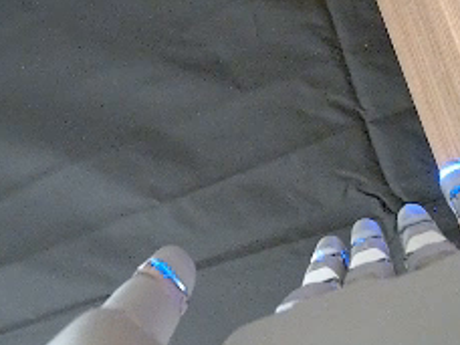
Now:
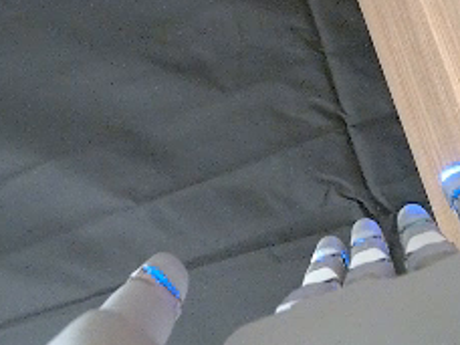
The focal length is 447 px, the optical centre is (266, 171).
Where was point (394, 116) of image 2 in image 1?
[412, 111]
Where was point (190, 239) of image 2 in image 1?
[213, 236]
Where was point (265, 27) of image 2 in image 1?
[282, 24]
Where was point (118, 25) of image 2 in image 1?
[136, 26]
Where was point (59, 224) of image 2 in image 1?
[85, 223]
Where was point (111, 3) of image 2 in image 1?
[130, 4]
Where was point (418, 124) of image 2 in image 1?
[438, 121]
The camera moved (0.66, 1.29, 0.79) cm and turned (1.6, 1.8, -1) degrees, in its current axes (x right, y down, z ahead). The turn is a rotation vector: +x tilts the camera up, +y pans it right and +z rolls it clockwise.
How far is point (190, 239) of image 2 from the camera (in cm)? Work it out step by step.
In image 1: (213, 236)
Lens distortion: small, but non-square pixels can throw off triangulation
Depth ~ 55.7 cm
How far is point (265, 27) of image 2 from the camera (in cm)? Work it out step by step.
In image 1: (282, 24)
Lens distortion: small, but non-square pixels can throw off triangulation
Depth ~ 57.0 cm
